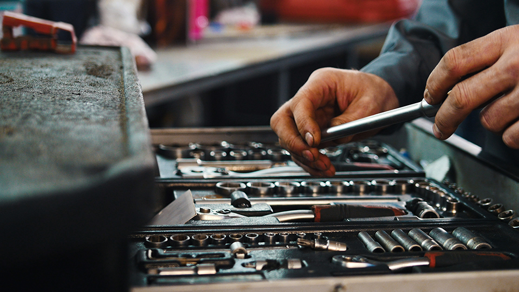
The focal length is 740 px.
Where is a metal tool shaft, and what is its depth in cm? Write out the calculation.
Position in the image: (380, 120)
Endpoints: (321, 136), (440, 105)
Span in the image = sqrt((440 - 321)^2 + (136 - 105)^2) = 123 px
True span: about 13.0 cm
Distance from the camera = focal length * true span / span in the image = 740 * 13.0 / 123 = 78.2 cm
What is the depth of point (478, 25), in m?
1.001
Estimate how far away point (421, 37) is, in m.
1.014
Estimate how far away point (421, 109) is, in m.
0.760
